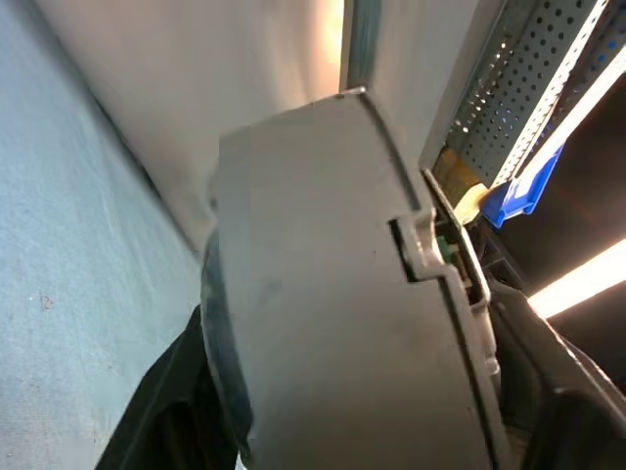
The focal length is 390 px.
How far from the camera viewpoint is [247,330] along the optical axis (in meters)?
0.065

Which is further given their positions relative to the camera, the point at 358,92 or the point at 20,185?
the point at 20,185

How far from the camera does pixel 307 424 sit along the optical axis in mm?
62

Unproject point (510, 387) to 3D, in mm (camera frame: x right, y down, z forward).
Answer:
(35, 27, 69)

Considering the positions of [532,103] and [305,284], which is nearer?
[305,284]

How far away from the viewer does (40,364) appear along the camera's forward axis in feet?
0.725

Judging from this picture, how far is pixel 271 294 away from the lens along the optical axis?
6.5cm

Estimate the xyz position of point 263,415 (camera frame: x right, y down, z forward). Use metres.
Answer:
(-0.008, 0.029, 0.062)

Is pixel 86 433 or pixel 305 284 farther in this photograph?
pixel 86 433

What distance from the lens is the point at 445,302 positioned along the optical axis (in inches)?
2.49

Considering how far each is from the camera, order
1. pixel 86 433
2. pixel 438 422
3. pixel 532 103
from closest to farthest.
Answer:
pixel 438 422 → pixel 86 433 → pixel 532 103

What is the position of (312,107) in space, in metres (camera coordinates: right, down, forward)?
(0.000, -0.027, 0.078)

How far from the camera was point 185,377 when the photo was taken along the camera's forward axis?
0.217 feet

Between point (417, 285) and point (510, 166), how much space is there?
0.834 meters

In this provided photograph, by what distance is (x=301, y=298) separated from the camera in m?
0.065

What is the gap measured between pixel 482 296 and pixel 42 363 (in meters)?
0.252

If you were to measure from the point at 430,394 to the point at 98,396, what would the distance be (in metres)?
0.281

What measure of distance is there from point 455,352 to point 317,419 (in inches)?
0.97

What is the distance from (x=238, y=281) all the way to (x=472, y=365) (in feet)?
0.133

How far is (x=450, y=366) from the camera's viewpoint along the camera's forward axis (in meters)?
0.061

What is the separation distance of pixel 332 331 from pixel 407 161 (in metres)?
0.032

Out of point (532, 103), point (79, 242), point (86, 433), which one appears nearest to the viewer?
point (86, 433)

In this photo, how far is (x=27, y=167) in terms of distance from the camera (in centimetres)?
29.2
